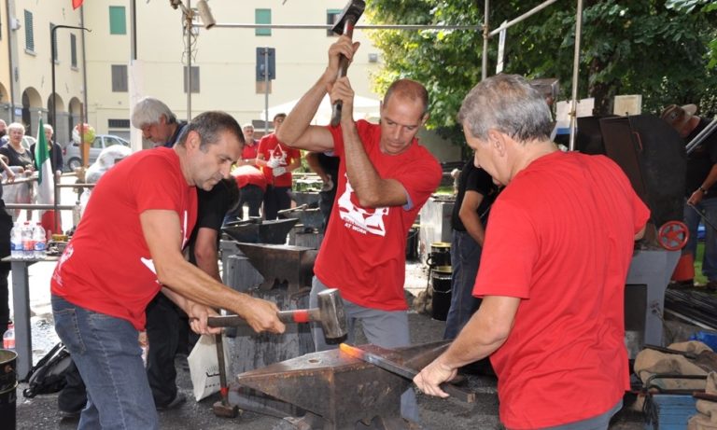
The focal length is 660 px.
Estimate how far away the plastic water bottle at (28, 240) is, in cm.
451.2
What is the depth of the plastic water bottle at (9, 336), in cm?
491.8
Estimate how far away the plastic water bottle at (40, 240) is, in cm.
452.0
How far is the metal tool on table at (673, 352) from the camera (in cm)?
400.8
